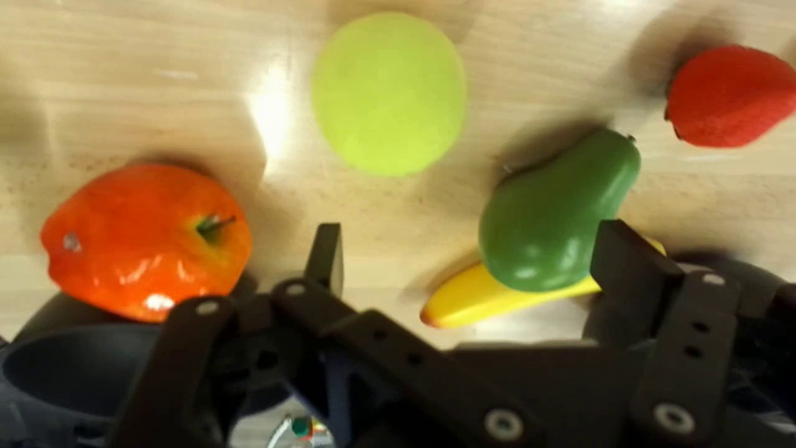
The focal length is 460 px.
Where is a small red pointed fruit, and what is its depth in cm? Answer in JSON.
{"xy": [727, 99], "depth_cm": 18.6}
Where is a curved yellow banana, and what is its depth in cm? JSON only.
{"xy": [497, 303], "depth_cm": 29.1}
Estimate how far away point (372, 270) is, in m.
0.30
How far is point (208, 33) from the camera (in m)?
0.18
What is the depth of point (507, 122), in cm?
22.0
